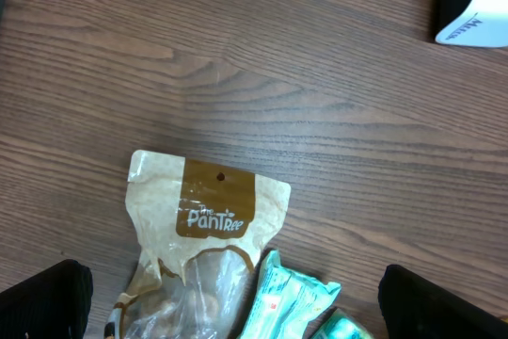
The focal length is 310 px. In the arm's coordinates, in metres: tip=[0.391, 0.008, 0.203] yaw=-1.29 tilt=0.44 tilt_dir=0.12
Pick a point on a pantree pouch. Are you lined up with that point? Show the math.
Pantree pouch: at (207, 208)
Spot straight below the gripper: (216, 207)
Gap right in the picture: about -0.008 m
Gap up in the picture: about -0.001 m
Picture right, in the arm's axes = (cos(yaw), sin(yaw)) = (cos(-1.29), sin(-1.29)) = (0.277, -0.961)
Picture up, in the arm's axes = (-sin(yaw), cos(yaw)) = (0.961, 0.277)
Move = gap right * picture right + gap up * picture up = -0.008 * (0.277, -0.961) + (-0.001) * (0.961, 0.277) = (-0.003, 0.007) m
New position = tip + move = (0.391, 0.008) + (-0.003, 0.007) = (0.388, 0.015) m
Distance to move = sqrt((-0.003)^2 + 0.007^2) = 0.008 m
Lined up (within 0.02 m)? 0.008 < 0.02, so yes
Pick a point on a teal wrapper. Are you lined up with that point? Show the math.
Teal wrapper: at (345, 325)
Spot straight below the gripper: (216, 207)
Gap right in the picture: about 0.124 m
Gap up in the picture: about -0.117 m
Picture right, in the arm's axes = (cos(yaw), sin(yaw)) = (cos(-1.29), sin(-1.29)) = (0.277, -0.961)
Picture up, in the arm's axes = (-sin(yaw), cos(yaw)) = (0.961, 0.277)
Move = gap right * picture right + gap up * picture up = 0.124 * (0.277, -0.961) + (-0.117) * (0.961, 0.277) = (-0.078, -0.152) m
New position = tip + move = (0.391, 0.008) + (-0.078, -0.152) = (0.313, -0.144) m
Distance to move = sqrt((-0.078)^2 + (-0.152)^2) = 0.171 m
Lined up (within 0.02 m)? 0.171 >= 0.02, so no
